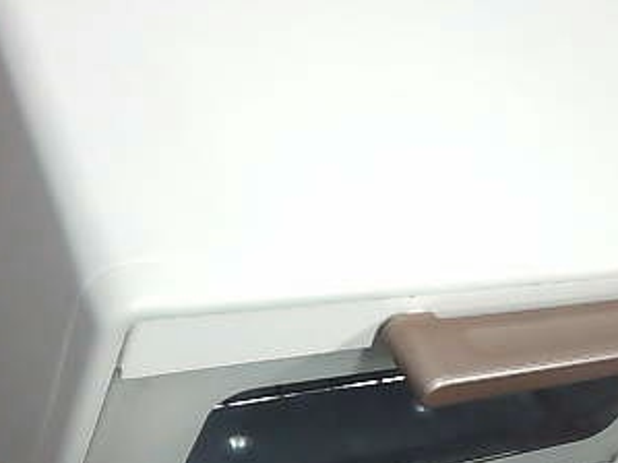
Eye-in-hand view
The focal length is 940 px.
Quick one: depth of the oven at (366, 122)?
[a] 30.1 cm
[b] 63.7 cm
a

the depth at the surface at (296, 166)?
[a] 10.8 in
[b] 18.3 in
a

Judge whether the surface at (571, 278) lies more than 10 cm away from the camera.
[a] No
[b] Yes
b

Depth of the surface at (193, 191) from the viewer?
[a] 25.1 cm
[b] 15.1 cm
a

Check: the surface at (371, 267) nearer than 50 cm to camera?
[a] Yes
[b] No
a

